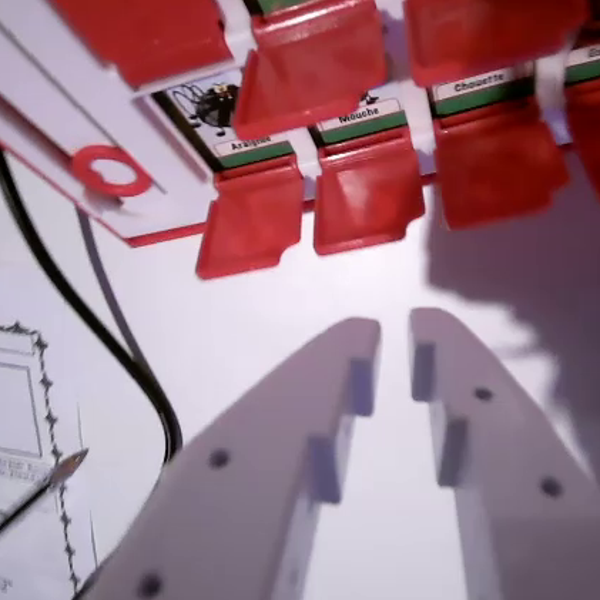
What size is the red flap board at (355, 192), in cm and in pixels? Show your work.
Actual span ≈ 2.7 cm
Edge pixels: (316, 201), (419, 179)
Apparent span = √((419 - 316)² + (201 - 179)²) = 105 px
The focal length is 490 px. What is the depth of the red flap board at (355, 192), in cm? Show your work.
Depth = focal length × actual span / apparent span = 490 × 2.7 / 105 = 12.6 cm
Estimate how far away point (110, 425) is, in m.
0.197
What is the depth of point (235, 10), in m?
0.098
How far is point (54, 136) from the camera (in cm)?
12.4
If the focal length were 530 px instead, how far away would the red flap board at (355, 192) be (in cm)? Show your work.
Depth = focal length × actual span / apparent span = 530 × 2.7 / 105 = 13.6 cm
